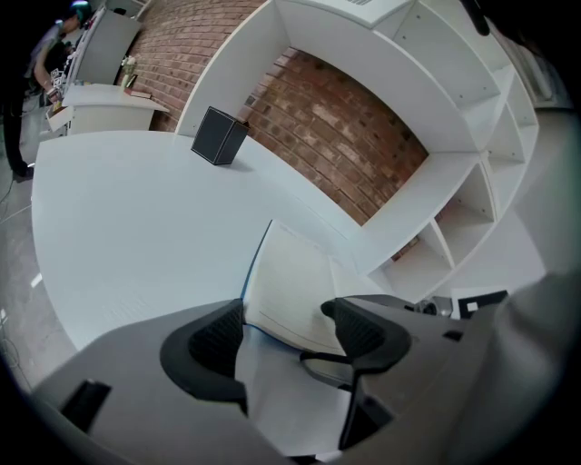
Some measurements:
(1) Please report the distance between the lens and the surface at (224,336). (in inches) Tell me briefly.
Solution: 2.4 inches.
(2) how far the surface at (224,336) from the surface at (340,323)
(in inches) Tell me briefly.
Solution: About 2.9 inches, straight-line.
(3) How far off is the surface at (400,141) from whoever took this picture? (in inches) Tell me briefly.
Solution: Around 16.5 inches.
(4) Estimate the camera's range to the surface at (240,176). (in inches) Tell me briefly.
Solution: Depth: 13.5 inches.
(5) what depth is the surface at (340,323) at
(in inches) Tell me briefly.
Solution: I'd estimate 3.2 inches.
(6) Who's farther from the camera here, the surface at (274,160) or the surface at (312,345)? Tell me briefly.
Solution: The surface at (274,160) lies farther out.
